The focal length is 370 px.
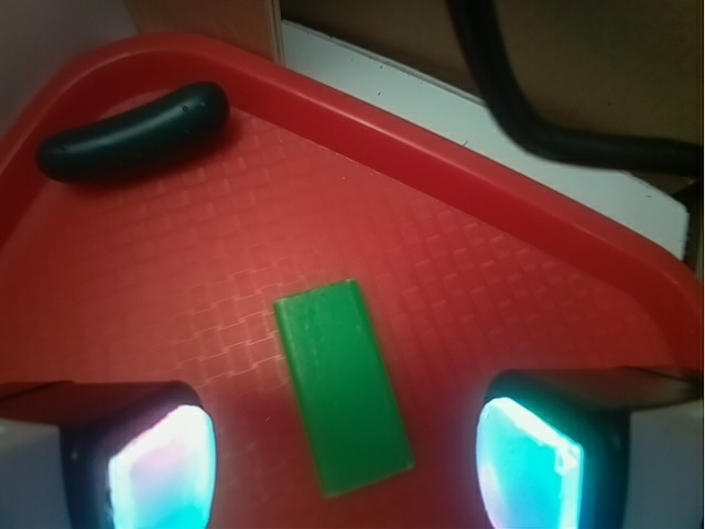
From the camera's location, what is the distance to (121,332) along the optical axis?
12.6cm

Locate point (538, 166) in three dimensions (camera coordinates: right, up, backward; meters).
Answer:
(0.092, 0.047, -0.161)

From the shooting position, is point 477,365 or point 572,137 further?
point 572,137

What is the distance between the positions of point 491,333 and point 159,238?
12.9cm

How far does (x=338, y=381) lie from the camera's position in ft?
0.37

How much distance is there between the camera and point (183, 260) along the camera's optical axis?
0.13 metres

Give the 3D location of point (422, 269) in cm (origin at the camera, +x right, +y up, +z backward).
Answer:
(3.3, 0.0, -13.8)

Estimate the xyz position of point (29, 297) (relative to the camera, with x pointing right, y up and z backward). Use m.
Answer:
(-0.114, -0.010, -0.128)

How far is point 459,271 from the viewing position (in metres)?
0.14

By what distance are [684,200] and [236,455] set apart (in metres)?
0.23

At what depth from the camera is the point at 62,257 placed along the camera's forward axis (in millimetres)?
132

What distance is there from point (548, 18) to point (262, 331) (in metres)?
0.16

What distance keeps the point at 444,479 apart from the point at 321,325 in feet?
0.22

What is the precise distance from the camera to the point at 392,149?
140 mm

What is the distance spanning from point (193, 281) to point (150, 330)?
0.02 m

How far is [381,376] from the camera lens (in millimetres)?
114

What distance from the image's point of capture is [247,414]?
12.0 cm

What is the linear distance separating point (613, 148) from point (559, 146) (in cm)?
2.6

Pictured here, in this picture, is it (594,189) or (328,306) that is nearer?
(328,306)

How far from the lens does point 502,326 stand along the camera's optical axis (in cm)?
13.3

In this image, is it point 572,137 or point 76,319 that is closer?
point 76,319
